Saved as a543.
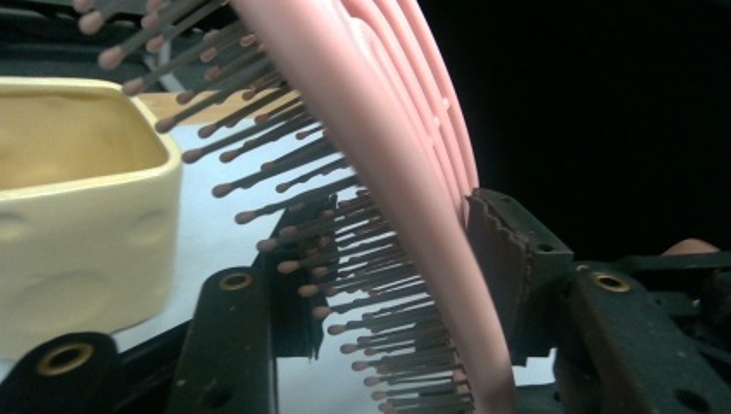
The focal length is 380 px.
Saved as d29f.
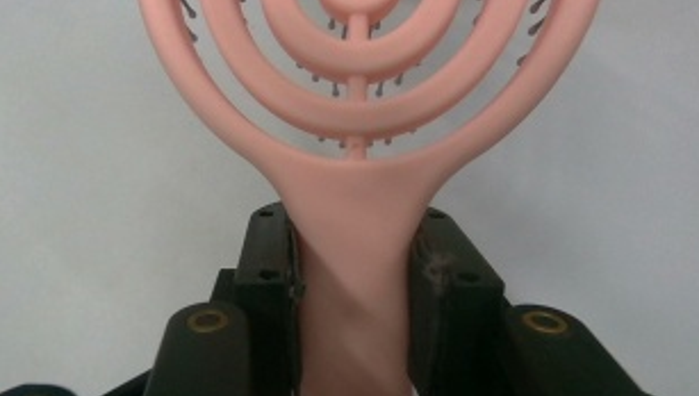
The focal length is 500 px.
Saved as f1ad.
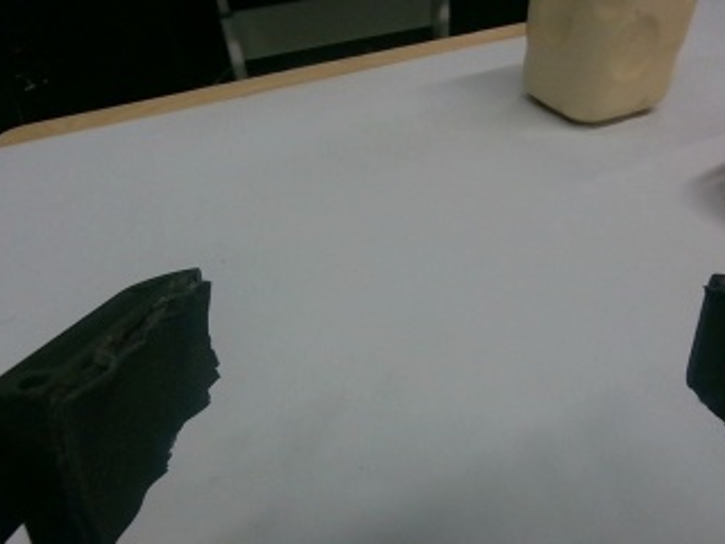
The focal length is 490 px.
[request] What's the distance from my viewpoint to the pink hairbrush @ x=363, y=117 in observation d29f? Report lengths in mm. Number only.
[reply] 69
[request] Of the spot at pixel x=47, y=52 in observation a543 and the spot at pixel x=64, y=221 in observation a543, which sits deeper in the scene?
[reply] spot at pixel x=47, y=52 in observation a543
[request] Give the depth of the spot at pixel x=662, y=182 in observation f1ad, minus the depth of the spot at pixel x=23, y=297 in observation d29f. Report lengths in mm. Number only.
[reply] 107
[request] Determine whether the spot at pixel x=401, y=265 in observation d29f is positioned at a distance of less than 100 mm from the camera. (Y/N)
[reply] Y
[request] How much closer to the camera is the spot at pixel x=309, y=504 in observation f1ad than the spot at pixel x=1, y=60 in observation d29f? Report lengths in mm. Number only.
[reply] 42
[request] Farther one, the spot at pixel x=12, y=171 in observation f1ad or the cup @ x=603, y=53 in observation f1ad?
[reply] spot at pixel x=12, y=171 in observation f1ad
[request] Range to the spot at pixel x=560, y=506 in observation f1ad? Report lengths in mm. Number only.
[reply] 145
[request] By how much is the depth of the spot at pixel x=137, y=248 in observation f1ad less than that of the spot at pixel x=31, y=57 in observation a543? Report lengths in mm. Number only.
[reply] 1115
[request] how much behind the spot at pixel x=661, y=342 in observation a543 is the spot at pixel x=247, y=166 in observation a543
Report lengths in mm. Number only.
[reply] 308
